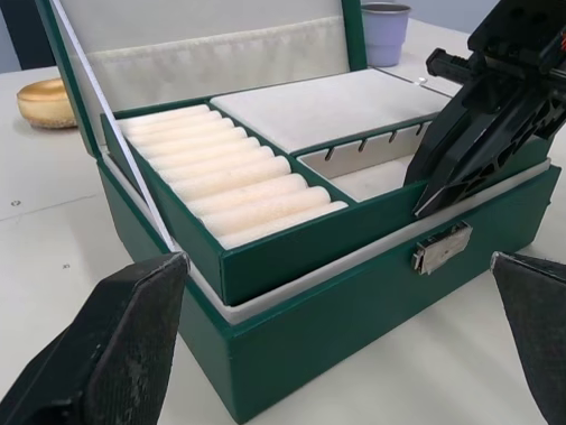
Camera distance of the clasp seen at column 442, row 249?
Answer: 203 mm
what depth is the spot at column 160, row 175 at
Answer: 214 mm
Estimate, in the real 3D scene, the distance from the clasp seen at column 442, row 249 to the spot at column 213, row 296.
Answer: 108 mm
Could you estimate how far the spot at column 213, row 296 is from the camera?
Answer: 162 mm
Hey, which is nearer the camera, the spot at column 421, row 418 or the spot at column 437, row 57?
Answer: the spot at column 421, row 418
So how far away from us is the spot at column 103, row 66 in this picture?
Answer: 295 mm
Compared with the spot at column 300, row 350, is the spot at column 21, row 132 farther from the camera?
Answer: yes
